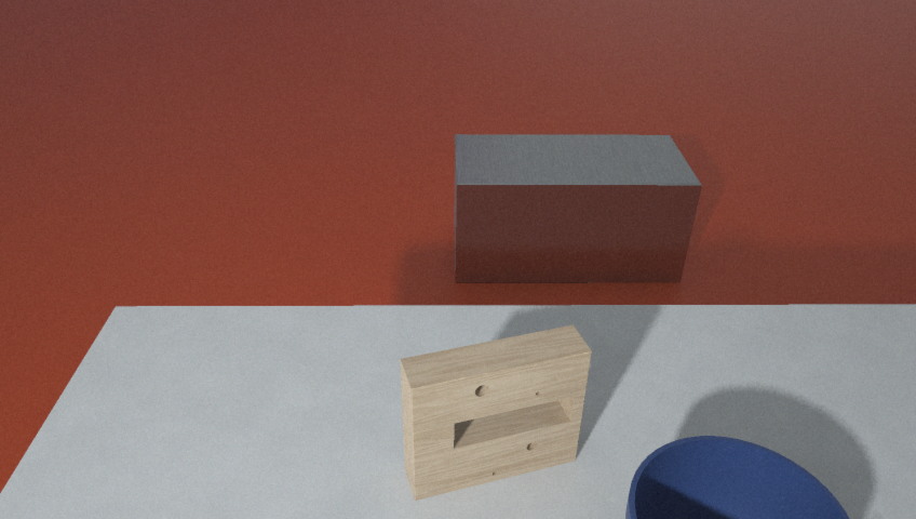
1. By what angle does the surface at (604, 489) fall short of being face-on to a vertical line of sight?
0 degrees
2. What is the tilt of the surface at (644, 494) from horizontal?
84 degrees
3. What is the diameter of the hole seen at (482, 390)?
1.1 centimeters
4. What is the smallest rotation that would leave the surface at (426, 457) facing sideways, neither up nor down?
0 degrees
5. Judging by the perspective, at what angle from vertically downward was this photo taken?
56 degrees
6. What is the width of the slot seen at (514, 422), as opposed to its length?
2.7 centimeters
